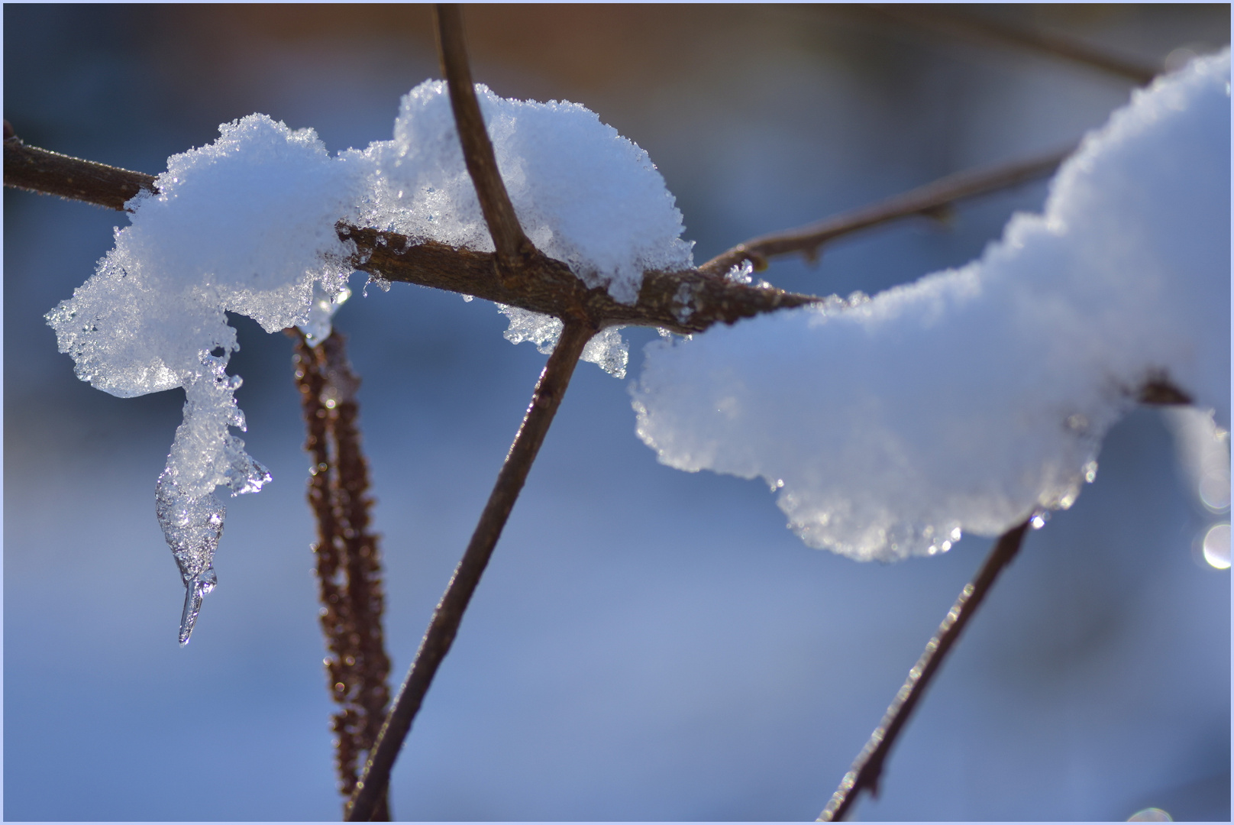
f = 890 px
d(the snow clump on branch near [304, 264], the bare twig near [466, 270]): 1.8 cm
